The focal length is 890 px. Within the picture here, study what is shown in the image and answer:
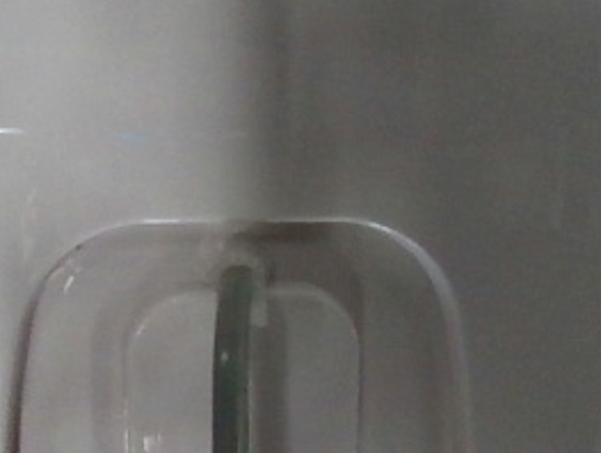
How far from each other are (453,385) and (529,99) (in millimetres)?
74

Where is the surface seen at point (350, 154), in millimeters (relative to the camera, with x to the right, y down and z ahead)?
(12, -17, 216)

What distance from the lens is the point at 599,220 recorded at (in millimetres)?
222

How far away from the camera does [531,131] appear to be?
0.218 meters

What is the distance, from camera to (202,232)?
0.696ft

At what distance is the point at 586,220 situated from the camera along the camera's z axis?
0.222 meters

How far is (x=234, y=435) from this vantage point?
174 millimetres

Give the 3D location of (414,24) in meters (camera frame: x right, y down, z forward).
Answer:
(0.027, -0.047, 0.211)

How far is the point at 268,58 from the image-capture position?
0.682 feet

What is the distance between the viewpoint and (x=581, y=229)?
0.729 feet

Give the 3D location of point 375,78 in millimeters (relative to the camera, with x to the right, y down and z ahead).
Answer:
(18, -35, 213)

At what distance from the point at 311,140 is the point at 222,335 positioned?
5.4 centimetres

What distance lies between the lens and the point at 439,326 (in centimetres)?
22.4

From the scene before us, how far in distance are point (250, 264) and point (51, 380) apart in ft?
0.181

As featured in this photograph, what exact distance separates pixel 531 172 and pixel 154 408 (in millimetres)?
108

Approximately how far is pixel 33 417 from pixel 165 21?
0.324 feet

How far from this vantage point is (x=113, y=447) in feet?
0.691
